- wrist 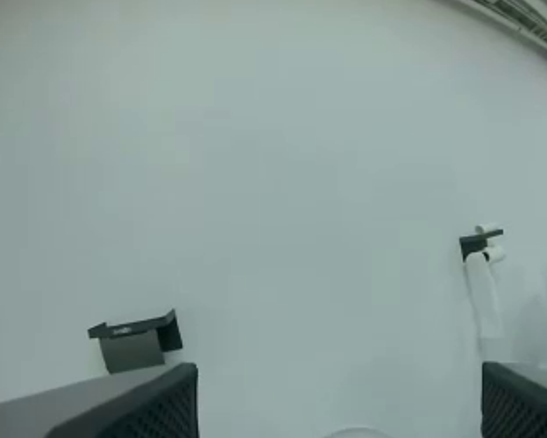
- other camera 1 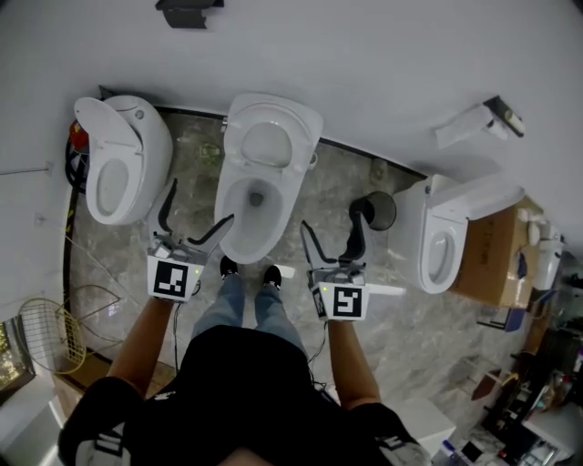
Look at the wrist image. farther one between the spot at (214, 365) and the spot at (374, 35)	the spot at (374, 35)
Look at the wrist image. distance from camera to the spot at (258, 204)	71.7cm
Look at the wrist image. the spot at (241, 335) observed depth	64.0cm
